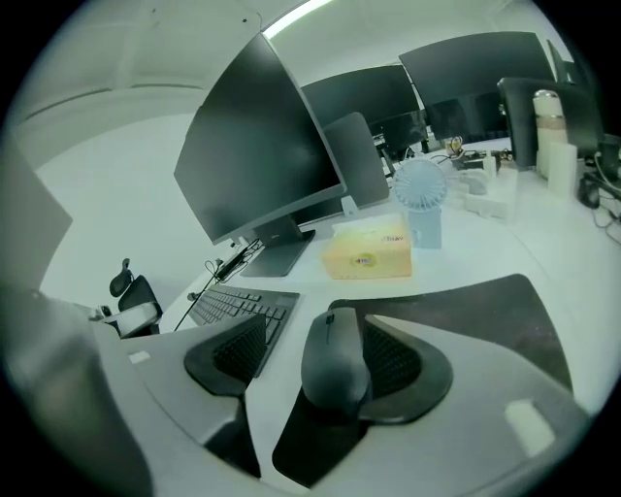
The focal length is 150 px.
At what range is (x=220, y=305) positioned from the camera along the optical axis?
0.304 meters

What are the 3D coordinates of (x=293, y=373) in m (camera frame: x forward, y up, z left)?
(0.135, -0.146, 0.021)

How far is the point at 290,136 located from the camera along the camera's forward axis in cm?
19.2

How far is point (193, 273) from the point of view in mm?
1148

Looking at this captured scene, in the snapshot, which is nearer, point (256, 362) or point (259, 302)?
point (256, 362)

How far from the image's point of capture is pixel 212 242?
50.0cm

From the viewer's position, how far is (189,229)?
3.766ft

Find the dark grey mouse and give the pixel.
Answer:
(334,357)

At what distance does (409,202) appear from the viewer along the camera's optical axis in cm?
17.1

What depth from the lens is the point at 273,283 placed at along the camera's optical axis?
1.027 feet

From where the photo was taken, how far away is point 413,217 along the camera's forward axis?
0.181 m

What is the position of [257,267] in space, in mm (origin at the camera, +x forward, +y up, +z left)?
(405, -64, 157)

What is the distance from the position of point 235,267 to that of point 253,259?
109 mm

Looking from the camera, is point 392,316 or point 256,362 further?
point 392,316

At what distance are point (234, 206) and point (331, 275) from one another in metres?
0.286

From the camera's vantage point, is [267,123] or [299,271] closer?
[267,123]

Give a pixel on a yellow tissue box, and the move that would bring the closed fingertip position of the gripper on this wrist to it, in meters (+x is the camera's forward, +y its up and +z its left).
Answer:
(369, 253), offset (0.071, 0.042, -0.079)

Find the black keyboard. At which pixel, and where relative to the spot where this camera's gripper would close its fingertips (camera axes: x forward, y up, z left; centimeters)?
[239, 305], offset (16.1, -6.9, 14.1)

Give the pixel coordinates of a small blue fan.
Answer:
(419, 189)

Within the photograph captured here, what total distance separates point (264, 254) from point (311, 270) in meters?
0.230

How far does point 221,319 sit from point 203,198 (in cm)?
35.1
